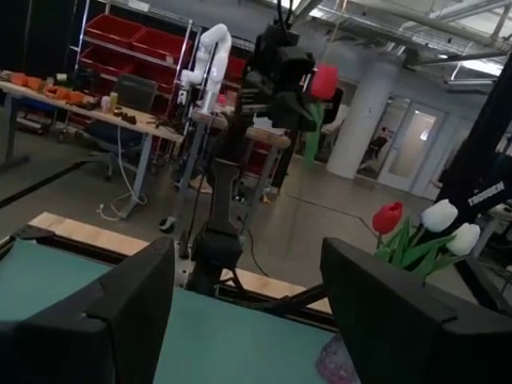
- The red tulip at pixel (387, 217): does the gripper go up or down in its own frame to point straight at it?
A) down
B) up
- A
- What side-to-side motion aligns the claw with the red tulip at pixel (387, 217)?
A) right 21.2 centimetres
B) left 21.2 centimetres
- A
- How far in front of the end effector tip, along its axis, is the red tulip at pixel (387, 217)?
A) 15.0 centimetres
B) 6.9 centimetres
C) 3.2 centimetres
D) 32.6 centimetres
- D
